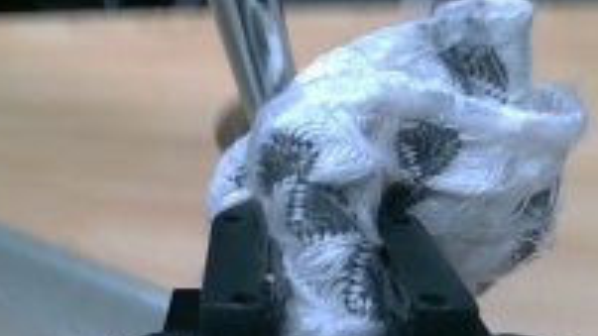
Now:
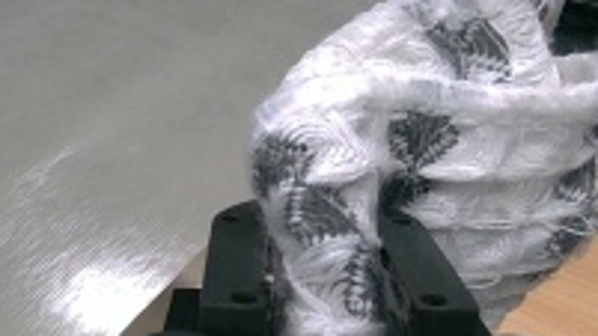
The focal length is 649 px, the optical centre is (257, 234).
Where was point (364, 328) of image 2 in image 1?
moved
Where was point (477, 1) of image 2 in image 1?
moved
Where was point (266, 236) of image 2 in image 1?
on the gripper
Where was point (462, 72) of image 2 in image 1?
moved
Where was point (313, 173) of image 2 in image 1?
moved
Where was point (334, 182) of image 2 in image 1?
moved
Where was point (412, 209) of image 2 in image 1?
moved
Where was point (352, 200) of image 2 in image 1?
moved
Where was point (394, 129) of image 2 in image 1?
moved
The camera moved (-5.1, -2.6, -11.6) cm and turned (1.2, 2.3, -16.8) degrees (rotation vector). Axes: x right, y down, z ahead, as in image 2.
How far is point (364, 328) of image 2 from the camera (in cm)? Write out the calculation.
In image 1: it moved, so can't triangulate
Estimated depth ≈ 8.7 cm
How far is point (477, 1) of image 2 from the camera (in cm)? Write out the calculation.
In image 1: it moved, so can't triangulate
Estimated depth ≈ 11.0 cm
